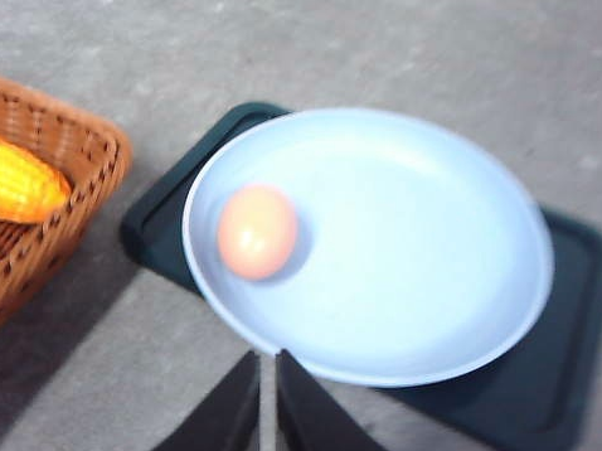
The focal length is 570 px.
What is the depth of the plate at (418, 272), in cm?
29.6
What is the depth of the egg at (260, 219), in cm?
31.2
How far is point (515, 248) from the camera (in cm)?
31.8
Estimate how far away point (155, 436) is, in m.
0.27
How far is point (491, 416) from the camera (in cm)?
27.2
